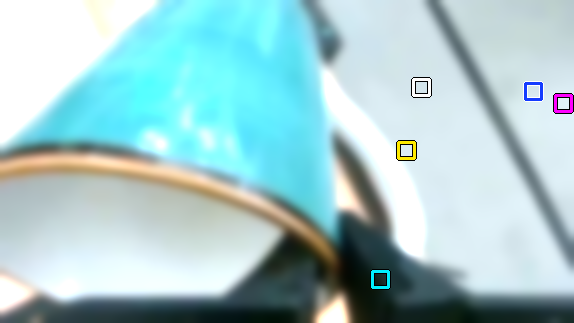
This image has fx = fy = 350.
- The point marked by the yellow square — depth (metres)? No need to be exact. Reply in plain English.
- In camera coordinates, the point marked by the yellow square has a depth of 1.3 m.
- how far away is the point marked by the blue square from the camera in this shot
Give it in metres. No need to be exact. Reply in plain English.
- The camera sees the point marked by the blue square at a depth of 1.5 m.
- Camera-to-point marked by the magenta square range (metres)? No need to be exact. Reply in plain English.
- From where the picture was taken, the point marked by the magenta square is about 1.5 m away.
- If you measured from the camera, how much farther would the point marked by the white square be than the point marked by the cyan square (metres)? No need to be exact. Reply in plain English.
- The depth of the point marked by the white square exceeds that of the point marked by the cyan square by 1.4 m.
